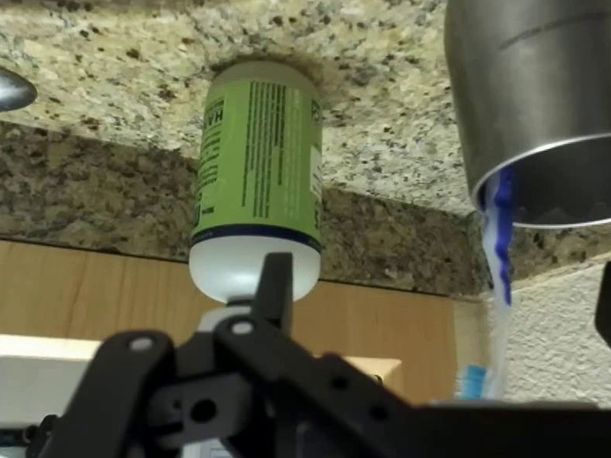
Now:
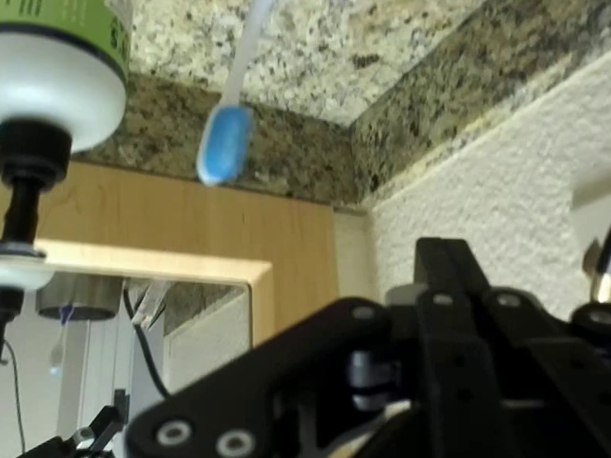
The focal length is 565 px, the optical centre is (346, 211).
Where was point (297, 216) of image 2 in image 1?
[422, 310]
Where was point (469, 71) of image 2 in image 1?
hidden
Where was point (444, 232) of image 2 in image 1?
[566, 345]
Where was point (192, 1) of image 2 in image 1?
[350, 135]
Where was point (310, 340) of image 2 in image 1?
on the gripper
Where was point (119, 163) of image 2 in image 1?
hidden
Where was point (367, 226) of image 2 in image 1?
[480, 314]
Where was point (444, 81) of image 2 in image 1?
hidden
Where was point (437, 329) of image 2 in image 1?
on the gripper
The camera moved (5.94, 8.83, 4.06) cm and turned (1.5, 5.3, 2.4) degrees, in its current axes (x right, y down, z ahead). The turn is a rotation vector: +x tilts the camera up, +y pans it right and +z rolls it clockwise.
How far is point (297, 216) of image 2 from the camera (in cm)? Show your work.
Same point in image 1: (422, 310)
Lens distortion: small
Corrected for the turn = (422, 310) rotated by (-1.5, -5.3, -2.4) degrees = (374, 322)
Parallax in y = 322 - 216 = 106 px
Pixels from centre = 322 - 211 = 111 px
Depth = (focal length * move down - pixels from centre * move ahead) / parallax = (565 * 8.83 - 111 * 4.06) / 106 = (4988.95 - 450.66) / 106 = 4538.29 / 106 = 42.8 cm
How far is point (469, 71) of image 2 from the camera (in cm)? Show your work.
Same point in image 1: hidden, so can't triangulate
Depth by eye ≈ 36.5 cm
